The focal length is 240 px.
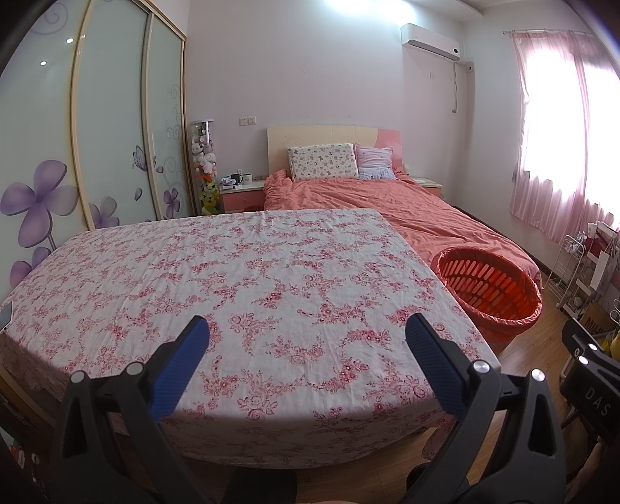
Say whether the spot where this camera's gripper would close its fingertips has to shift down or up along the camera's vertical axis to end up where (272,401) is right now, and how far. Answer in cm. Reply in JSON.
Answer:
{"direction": "down", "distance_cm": 11.2}

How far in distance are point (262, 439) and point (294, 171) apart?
2144mm

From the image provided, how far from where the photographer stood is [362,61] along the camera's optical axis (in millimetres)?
1931

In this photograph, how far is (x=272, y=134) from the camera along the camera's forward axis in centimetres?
214.9

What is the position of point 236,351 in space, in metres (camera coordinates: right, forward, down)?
(-0.086, 0.256, 0.116)

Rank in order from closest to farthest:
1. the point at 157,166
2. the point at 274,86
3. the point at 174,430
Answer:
the point at 174,430 < the point at 157,166 < the point at 274,86

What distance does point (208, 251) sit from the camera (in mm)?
478

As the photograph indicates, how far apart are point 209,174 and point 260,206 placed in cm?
64.4

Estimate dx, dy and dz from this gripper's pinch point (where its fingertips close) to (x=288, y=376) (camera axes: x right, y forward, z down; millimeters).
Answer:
(-21, 101, 96)

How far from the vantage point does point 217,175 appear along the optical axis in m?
2.309

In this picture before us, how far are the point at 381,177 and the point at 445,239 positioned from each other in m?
1.333

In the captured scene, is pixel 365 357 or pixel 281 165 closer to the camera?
pixel 365 357

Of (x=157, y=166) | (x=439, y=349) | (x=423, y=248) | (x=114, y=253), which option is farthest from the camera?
(x=157, y=166)

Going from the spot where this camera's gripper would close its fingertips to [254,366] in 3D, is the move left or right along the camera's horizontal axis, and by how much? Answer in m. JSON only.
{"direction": "left", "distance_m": 0.061}

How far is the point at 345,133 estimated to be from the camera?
2.244 meters

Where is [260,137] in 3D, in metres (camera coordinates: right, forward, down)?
(-0.498, 2.217, -1.195)

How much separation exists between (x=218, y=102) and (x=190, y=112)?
0.320 meters

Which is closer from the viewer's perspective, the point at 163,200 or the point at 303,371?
the point at 303,371

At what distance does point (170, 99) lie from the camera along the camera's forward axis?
1.574m

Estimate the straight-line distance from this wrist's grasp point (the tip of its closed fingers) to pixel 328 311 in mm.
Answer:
199

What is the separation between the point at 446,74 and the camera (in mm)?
2028

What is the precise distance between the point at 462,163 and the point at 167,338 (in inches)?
141.33

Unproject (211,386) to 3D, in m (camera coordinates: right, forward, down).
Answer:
(-0.104, 0.211, 0.141)

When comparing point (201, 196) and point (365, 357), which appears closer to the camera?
point (365, 357)

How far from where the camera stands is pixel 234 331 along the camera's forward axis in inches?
11.27

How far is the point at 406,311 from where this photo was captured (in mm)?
314

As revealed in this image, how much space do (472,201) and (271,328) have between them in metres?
3.291
